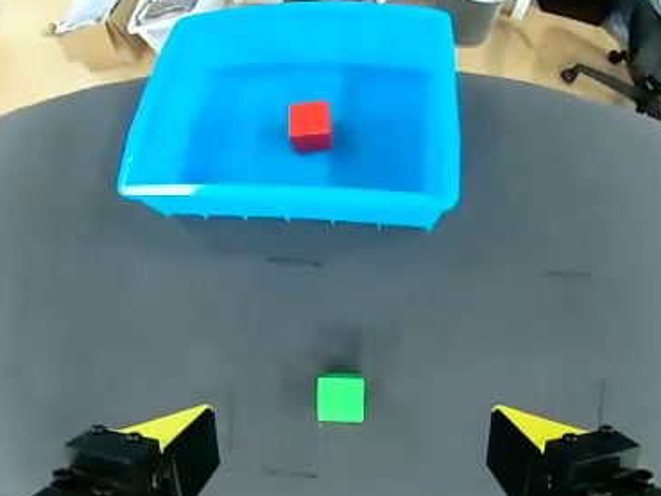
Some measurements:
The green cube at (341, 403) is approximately 3.0 centimetres in width.
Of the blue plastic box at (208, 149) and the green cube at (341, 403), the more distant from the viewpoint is the blue plastic box.
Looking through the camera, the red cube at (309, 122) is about 25.7 centimetres away.
